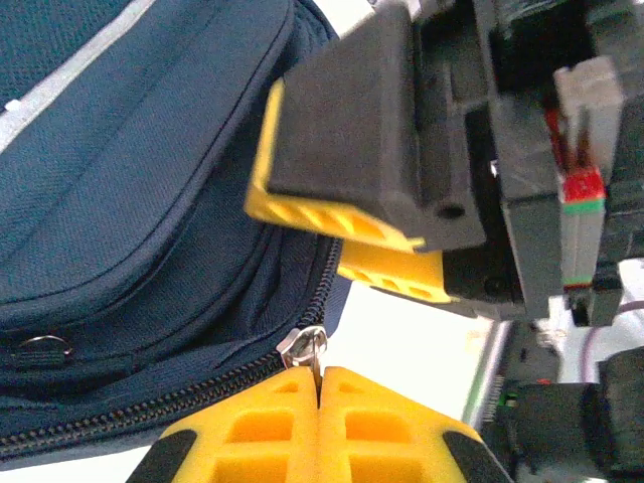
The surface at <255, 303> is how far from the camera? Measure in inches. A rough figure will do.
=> About 5 inches.
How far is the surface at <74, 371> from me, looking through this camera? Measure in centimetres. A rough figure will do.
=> About 11 centimetres.
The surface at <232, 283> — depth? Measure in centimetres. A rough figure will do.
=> About 14 centimetres.
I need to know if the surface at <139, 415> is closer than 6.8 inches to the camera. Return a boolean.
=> True
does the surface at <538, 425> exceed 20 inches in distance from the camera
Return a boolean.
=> False
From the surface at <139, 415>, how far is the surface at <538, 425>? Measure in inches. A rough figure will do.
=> About 12 inches.
